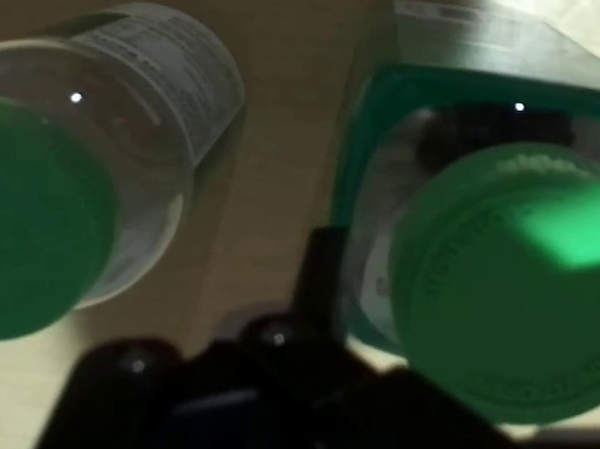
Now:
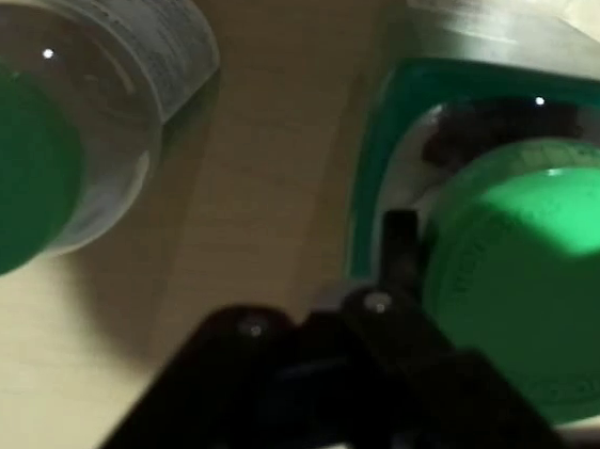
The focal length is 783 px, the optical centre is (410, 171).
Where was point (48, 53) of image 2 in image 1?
[76, 97]
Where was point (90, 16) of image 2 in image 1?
[118, 57]
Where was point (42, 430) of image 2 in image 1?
out of view
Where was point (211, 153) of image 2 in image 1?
[236, 190]
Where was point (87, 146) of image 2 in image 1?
[118, 194]
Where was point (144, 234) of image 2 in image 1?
[167, 274]
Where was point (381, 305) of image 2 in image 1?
on the gripper
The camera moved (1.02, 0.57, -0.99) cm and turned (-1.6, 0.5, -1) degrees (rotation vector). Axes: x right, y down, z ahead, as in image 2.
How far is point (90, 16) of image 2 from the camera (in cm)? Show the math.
In image 1: (118, 57)
Lens distortion: small
Corrected for the turn = (118, 57) rotated by (1.6, -0.5, 1) degrees = (111, 29)
Disparity in x = 111 - 90 = 21 px
Pixels from centre = 111 - 410 = -299 px
Depth = (focal length * move right - pixels from centre * move ahead) / disparity = (783 * 1.02 - (-299) * (-0.99)) / 21 = (798.66 - 296.01) / 21 = 502.65 / 21 = 23.9 cm
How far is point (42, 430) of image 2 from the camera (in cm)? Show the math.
In image 1: out of view, so can't triangulate
Depth by eye ~ 40.9 cm
